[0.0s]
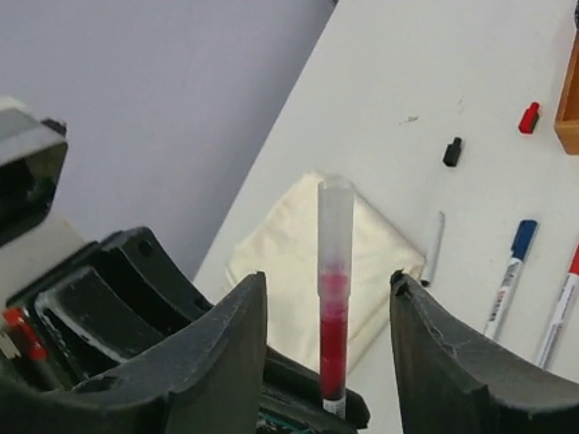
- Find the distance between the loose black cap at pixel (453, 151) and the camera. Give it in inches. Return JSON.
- {"value_in": 22.3}
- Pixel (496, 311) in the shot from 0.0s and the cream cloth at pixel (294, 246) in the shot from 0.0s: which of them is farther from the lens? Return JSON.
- {"value": "cream cloth at pixel (294, 246) in the shot from 0.0s"}
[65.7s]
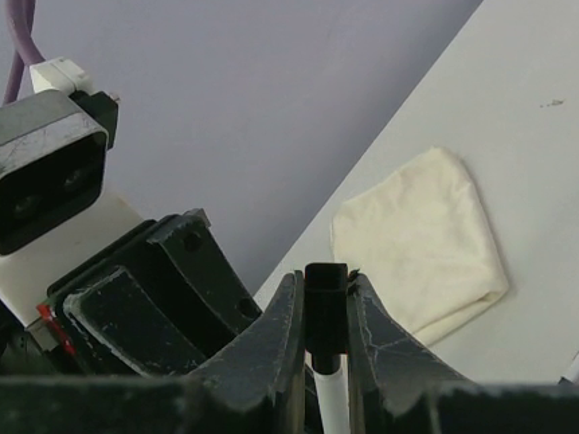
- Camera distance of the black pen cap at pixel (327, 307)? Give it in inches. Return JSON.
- {"value_in": 5.4}
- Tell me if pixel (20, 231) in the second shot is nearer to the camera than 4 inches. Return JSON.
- {"value": false}
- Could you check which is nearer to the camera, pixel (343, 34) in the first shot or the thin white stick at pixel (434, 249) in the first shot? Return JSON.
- {"value": "thin white stick at pixel (434, 249) in the first shot"}
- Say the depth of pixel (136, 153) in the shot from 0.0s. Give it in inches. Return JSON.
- {"value_in": 30.2}
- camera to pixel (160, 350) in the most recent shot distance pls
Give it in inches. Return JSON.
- {"value_in": 6.9}
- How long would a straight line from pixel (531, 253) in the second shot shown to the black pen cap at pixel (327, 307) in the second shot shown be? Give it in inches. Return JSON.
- {"value_in": 15.2}
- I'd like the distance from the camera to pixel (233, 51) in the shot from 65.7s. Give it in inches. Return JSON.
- {"value_in": 28.6}
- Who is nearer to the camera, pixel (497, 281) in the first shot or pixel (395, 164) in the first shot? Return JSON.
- {"value": "pixel (497, 281) in the first shot"}
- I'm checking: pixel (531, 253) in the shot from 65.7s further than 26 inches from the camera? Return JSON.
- {"value": false}
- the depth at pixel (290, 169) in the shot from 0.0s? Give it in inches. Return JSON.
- {"value_in": 29.8}
